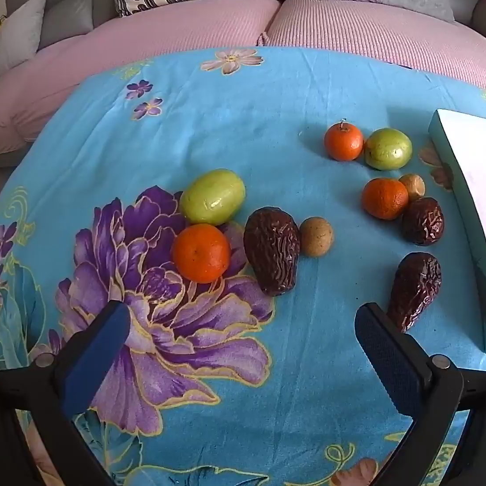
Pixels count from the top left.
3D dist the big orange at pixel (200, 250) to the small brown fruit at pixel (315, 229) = 7.3 cm
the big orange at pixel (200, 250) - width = 3.7 cm
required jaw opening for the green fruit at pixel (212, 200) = 4.7 cm
